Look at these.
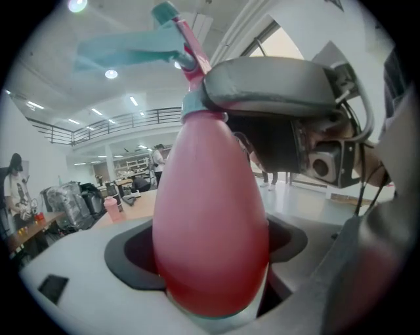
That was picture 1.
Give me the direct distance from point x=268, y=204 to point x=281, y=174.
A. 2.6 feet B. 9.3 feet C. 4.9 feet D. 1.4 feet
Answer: C
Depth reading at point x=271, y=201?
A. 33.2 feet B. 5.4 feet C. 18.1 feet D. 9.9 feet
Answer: B
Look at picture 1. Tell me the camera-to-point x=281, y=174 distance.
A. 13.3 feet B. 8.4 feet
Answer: B
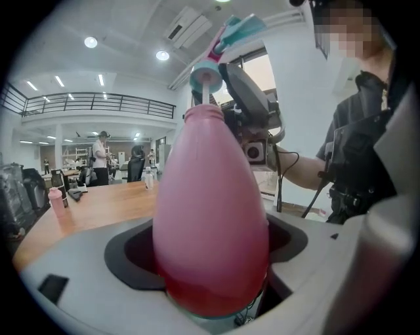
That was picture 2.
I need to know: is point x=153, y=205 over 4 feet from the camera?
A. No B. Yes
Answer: A
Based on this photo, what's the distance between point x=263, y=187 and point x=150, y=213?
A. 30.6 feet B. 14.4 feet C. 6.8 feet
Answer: C
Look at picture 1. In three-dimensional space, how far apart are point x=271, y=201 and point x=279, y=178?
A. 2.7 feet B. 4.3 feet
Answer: B
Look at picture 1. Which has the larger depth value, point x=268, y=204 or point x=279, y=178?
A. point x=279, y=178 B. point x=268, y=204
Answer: A
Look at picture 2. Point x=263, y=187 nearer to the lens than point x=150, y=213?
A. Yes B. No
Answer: B
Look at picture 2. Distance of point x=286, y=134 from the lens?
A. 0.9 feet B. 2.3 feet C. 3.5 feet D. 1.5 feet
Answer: C
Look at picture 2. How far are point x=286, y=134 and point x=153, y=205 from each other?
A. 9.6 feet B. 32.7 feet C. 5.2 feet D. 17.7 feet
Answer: C
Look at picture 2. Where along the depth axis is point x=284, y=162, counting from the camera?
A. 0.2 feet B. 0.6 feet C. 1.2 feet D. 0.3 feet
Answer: B
